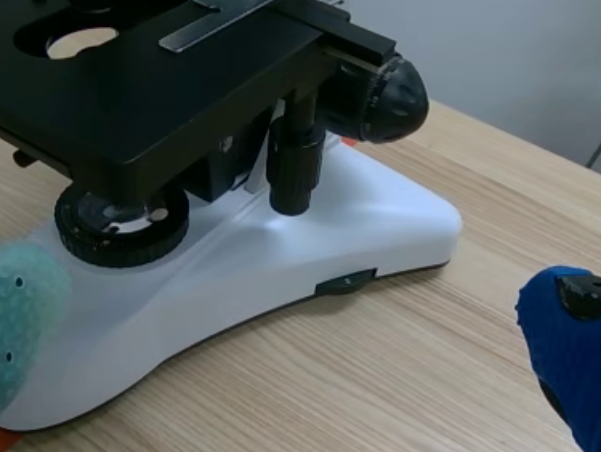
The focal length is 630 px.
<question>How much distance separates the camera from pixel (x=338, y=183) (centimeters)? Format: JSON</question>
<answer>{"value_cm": 39.0}</answer>
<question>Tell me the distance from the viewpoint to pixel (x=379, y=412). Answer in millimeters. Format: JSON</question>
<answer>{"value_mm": 344}</answer>
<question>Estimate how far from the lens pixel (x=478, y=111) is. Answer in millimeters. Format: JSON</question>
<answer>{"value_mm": 1515}</answer>
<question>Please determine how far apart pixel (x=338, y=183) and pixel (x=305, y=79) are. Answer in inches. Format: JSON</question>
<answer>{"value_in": 5.1}</answer>
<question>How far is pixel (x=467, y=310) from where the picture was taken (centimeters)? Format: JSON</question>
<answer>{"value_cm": 40.3}</answer>
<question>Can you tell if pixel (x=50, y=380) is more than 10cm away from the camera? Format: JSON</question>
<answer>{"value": true}</answer>
